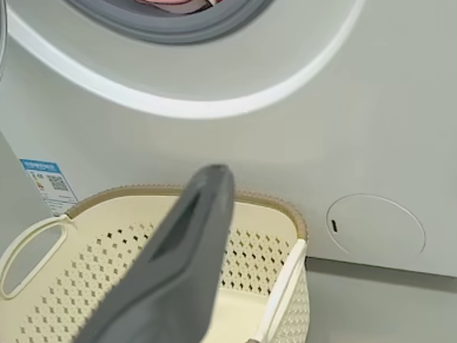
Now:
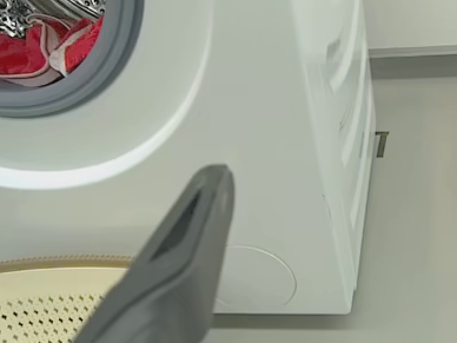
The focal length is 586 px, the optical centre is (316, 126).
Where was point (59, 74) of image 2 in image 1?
[207, 3]
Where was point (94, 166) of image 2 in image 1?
[233, 99]
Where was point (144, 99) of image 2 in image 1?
[292, 33]
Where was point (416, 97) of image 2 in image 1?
out of view
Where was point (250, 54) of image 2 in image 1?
out of view
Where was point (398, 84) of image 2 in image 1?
out of view
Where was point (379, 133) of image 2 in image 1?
out of view
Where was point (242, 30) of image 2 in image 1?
out of view
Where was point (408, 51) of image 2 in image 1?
out of view
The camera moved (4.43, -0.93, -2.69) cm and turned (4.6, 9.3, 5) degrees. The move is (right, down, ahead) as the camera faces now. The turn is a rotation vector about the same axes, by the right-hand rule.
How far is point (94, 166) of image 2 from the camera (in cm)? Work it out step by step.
In image 1: (233, 99)
Lens distortion: small
Corrected for the turn = (233, 99) rotated by (-4.6, -9.3, -5) degrees = (133, 158)
Parallax in x = 133 − 94 = 39 px
Pixels from centre = 133 − 316 = -183 px
Depth = (focal length × move right − pixels from centre × move ahead) / parallax = (586 × 4.43 − (-183) × (-2.69)) / 39 = (2595.98 − 492.27) / 39 = 2103.71 / 39 = 53.9 cm
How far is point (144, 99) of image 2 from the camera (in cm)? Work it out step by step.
In image 1: (292, 33)
Lens distortion: small
Corrected for the turn = (292, 33) rotated by (-4.6, -9.3, -5) degrees = (190, 86)
Parallax in x = 190 − 144 = 46 px
Pixels from centre = 190 − 316 = -126 px
Depth = (focal length × move right − pixels from centre × move ahead) / parallax = (586 × 4.43 − (-126) × (-2.69)) / 46 = (2595.98 − 338.94) / 46 = 2257.04 / 46 = 49.1 cm
